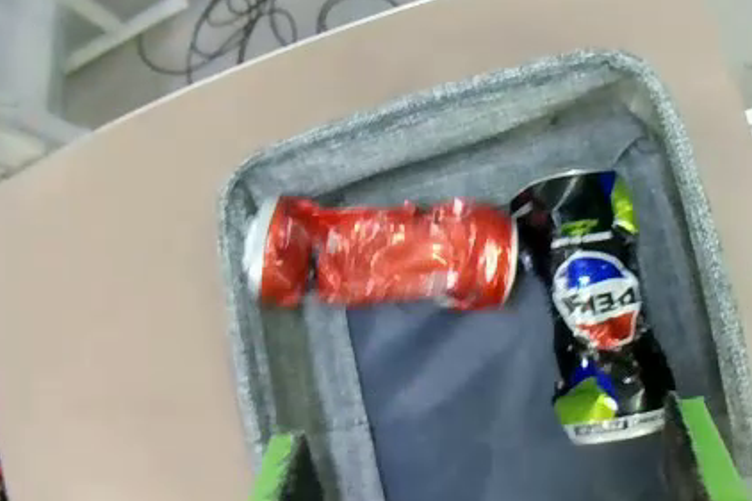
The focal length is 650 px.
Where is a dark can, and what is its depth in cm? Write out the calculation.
Position in the image: (578, 227)
Endpoints: (565, 173), (624, 439)
Apparent span = √((624 - 565)² + (439 - 173)²) = 272 px
Actual span ≈ 12.7 cm
Distance = focal length · actual span / apparent span = 650 · 12.7 / 272 = 30.3 cm
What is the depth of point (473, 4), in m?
0.383
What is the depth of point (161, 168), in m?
0.419
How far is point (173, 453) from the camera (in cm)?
38.7
